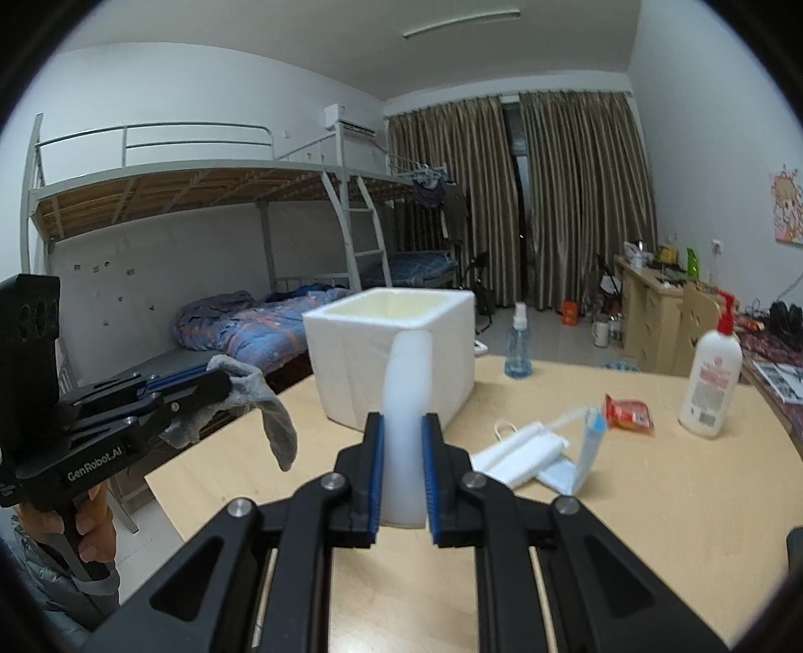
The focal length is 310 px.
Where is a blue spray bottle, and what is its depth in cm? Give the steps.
Position in the image: (520, 347)
Edge pixels: (513, 316), (519, 379)
Size in the image = √((519 − 513)² + (379 − 316)²) = 63 px
True size ≈ 10.7 cm
Depth = focal length × true size / size in the image = 310 × 10.7 / 63 = 52.7 cm
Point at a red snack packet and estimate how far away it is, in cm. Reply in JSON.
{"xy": [630, 415], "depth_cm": 31.6}
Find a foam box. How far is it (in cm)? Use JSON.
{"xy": [351, 368], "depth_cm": 36.6}
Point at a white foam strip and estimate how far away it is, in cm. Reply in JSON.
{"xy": [407, 402], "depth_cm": 12.1}
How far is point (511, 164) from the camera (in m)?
3.012
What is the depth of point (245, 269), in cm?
228.1
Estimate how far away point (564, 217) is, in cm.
283.4
